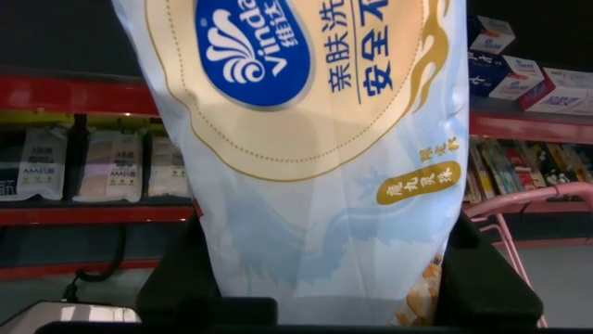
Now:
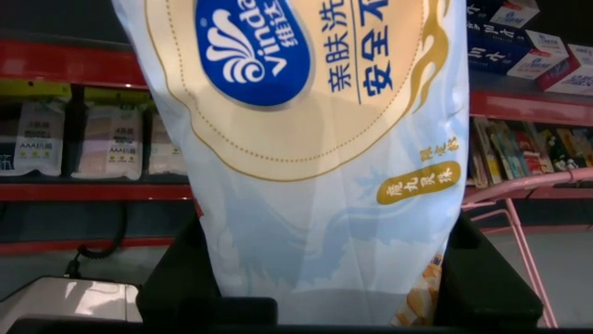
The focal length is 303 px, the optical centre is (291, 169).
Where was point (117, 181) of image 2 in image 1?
[117, 204]
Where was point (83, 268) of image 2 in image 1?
[81, 292]
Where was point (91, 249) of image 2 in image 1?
[89, 272]
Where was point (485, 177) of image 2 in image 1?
[478, 193]
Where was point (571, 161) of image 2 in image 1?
[562, 176]
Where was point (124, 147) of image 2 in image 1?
[124, 170]
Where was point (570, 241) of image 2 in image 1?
[569, 255]
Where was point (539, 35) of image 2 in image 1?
[516, 60]
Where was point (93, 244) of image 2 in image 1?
[91, 267]
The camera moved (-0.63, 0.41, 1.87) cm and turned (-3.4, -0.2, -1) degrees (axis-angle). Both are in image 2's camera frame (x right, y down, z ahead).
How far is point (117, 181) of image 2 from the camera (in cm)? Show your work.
Same point in image 1: (117, 204)
Lens distortion: small
Without the rotation = (117, 204) rotated by (3.4, 0.2, 1) degrees = (119, 183)
Shift in x = 119 - 117 = 2 px, too small to triangulate
Depth by eye ≈ 66.6 cm
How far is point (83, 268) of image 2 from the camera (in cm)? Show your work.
Same point in image 1: (81, 292)
Lens distortion: small
Without the rotation = (81, 292) rotated by (3.4, 0.2, 1) degrees = (85, 268)
Shift in x = 85 - 83 = 2 px, too small to triangulate
Depth by eye ≈ 98.3 cm
